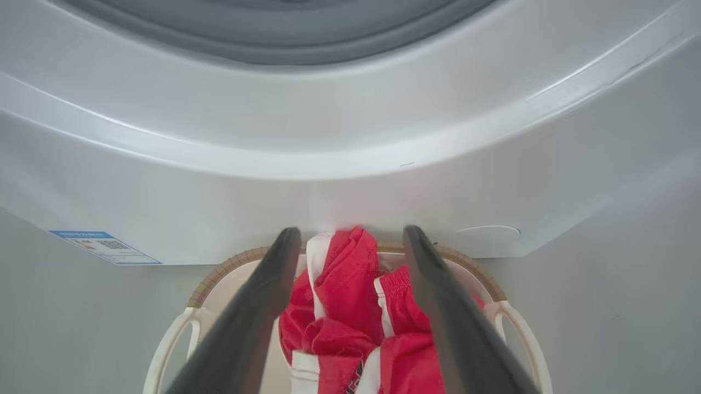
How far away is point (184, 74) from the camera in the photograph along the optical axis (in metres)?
0.149

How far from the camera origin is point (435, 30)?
13.7 centimetres

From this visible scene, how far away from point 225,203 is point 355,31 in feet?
0.588

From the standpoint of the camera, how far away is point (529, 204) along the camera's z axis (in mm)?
258

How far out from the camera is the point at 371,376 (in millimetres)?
204

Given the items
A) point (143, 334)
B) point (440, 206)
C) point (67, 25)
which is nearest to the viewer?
point (67, 25)

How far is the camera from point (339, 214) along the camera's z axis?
0.847 feet

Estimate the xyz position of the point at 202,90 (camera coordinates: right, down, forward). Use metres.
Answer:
(-0.089, -0.060, 0.159)

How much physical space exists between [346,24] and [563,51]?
0.386 feet

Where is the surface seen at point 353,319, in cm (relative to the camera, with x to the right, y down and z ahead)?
(0.3, 11.2, 22.9)

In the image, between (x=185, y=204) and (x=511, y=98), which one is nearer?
(x=511, y=98)

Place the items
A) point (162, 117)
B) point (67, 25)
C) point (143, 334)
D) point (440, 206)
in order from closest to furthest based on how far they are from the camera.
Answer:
point (67, 25)
point (162, 117)
point (440, 206)
point (143, 334)

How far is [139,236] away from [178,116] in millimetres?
199

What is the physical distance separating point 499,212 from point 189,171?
11.09 inches

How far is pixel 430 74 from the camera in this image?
0.158m

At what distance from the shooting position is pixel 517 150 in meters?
0.185

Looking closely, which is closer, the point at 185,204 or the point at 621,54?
the point at 621,54

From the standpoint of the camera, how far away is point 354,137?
0.197 meters

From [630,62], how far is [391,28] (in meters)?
0.126

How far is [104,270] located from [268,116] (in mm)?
423

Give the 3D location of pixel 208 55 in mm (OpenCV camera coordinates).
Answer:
(-76, -73, 143)

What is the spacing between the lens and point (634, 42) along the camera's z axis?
12.6 cm

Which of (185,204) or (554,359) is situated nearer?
(185,204)
